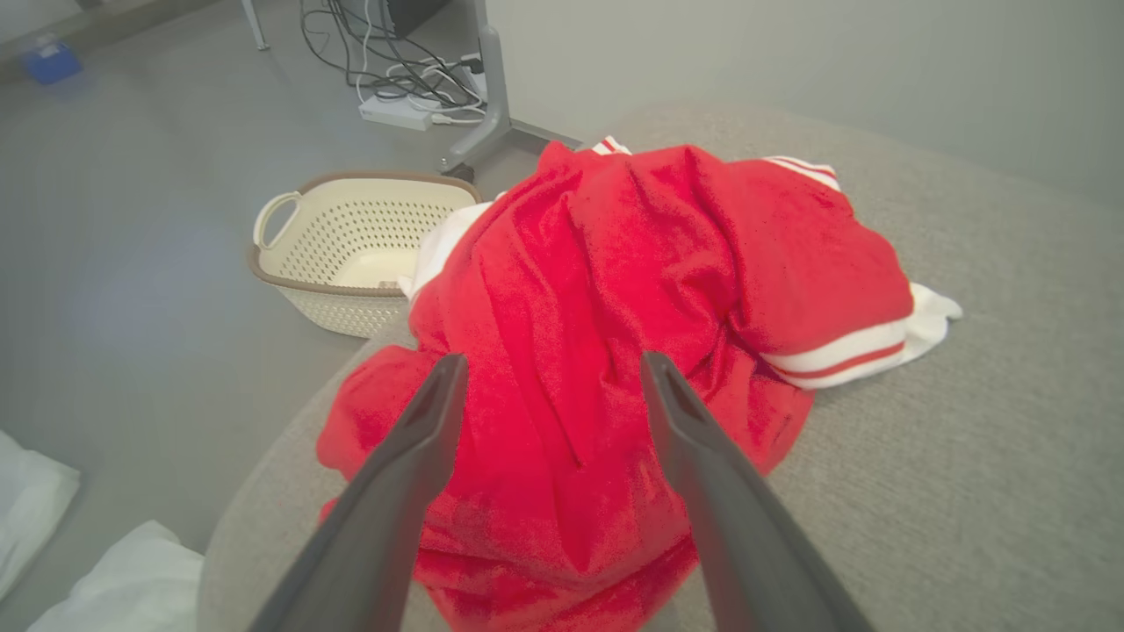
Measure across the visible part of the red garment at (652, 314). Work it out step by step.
True size ≈ 22.3 cm
Endpoints: (424, 584), (779, 165)
Apparent size = √((779 − 424)² + (584 − 165)²) = 549 px
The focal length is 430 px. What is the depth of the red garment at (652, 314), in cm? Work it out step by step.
Distance = focal length × true size ÷ apparent size = 430 × 22.3 ÷ 549 = 17.5 cm
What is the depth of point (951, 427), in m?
0.165
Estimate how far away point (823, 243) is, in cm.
17.9
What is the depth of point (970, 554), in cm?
14.0
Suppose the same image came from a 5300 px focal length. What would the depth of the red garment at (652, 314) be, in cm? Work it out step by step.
Distance = focal length × true size ÷ apparent size = 5300 × 22.3 ÷ 549 = 215.3 cm
